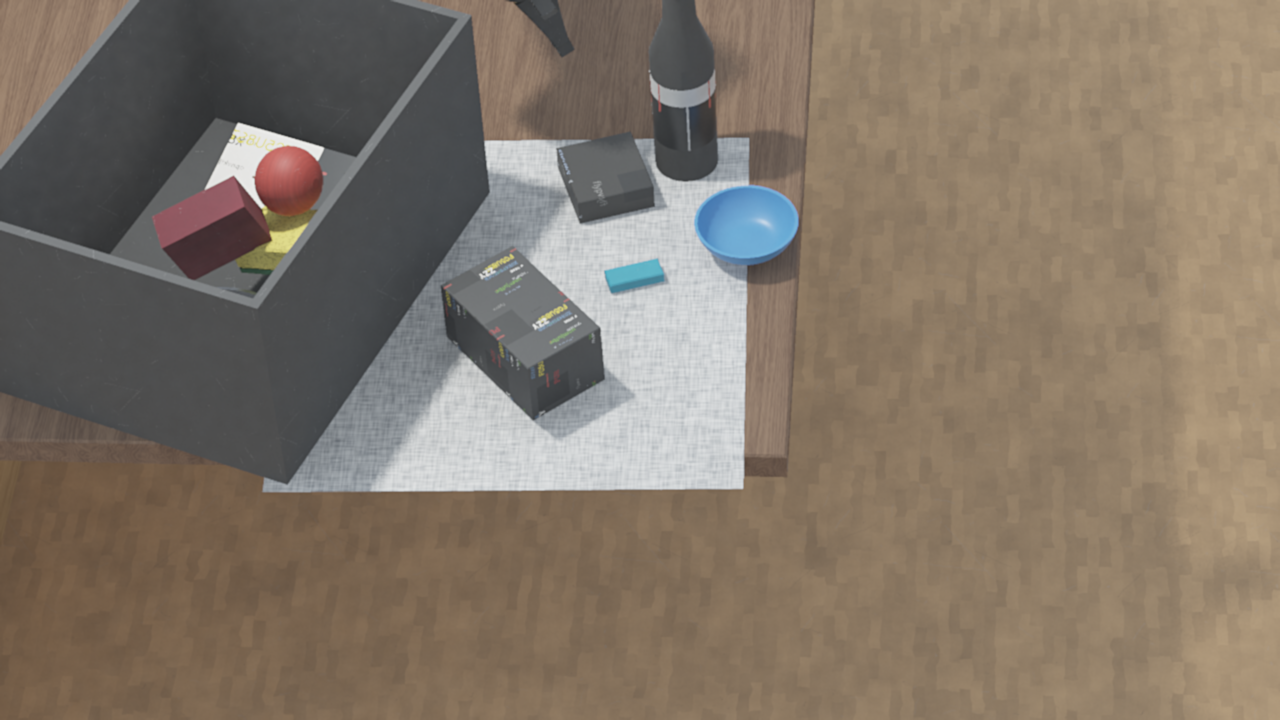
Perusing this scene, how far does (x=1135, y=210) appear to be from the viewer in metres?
4.41

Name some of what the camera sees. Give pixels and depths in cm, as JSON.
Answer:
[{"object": "box", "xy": [605, 177], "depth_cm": 347.0}]

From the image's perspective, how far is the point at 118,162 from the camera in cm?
343.0

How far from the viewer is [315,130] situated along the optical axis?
3537mm

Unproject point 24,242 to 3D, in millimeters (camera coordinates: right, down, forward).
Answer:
(-526, -100, 3177)

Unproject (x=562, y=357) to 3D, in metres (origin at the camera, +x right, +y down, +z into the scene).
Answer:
(-0.068, -0.002, 3.269)

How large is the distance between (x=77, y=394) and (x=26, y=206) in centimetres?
17.2

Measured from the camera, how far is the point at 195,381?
3210mm

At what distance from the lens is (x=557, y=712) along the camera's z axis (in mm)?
3922

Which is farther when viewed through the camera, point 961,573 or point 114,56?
point 961,573

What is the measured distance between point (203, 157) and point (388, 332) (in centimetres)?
31.0

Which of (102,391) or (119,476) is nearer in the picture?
(102,391)

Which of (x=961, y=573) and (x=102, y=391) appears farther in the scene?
(x=961, y=573)

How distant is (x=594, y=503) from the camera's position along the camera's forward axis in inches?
162.34

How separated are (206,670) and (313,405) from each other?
2.621 ft

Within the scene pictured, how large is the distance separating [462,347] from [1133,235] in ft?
4.17

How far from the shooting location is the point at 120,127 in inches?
134.44

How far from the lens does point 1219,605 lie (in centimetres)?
398.1
